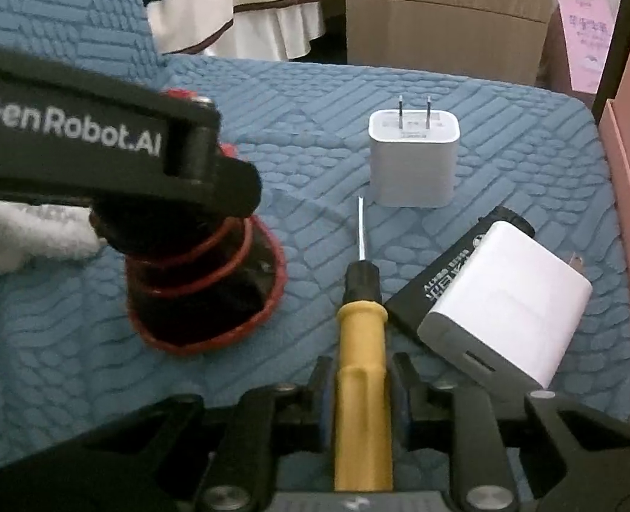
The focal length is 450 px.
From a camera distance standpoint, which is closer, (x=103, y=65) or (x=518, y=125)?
(x=518, y=125)

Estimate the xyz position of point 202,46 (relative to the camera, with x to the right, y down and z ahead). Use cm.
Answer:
(-13.8, -24.6, 48.0)

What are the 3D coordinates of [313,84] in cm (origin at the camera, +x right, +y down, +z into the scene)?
(-0.3, -12.9, 32.3)

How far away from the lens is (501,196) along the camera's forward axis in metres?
0.23

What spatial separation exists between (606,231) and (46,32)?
0.38m

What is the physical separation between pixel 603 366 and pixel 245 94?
0.30 meters

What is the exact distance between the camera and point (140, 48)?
0.34 meters

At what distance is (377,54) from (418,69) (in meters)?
0.09

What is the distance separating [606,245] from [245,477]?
215 millimetres

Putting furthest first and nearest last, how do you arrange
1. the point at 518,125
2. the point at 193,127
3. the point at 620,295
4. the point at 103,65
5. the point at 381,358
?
the point at 103,65 → the point at 518,125 → the point at 620,295 → the point at 381,358 → the point at 193,127

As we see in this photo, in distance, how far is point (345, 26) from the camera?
3.001 ft

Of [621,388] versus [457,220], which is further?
[457,220]

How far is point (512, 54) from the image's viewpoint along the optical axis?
2.560 ft

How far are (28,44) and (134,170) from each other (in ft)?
0.89

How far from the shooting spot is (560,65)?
2.951 feet

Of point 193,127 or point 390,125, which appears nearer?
point 193,127

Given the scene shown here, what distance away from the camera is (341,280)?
0.690 feet

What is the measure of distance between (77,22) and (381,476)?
0.35 m

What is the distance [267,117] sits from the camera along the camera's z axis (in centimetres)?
30.1

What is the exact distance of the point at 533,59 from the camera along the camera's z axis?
0.77 meters

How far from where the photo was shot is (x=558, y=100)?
0.28 metres

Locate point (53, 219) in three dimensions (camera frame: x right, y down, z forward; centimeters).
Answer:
(-14.9, -2.1, 22.3)

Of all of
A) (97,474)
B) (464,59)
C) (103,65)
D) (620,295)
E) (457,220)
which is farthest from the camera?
(464,59)
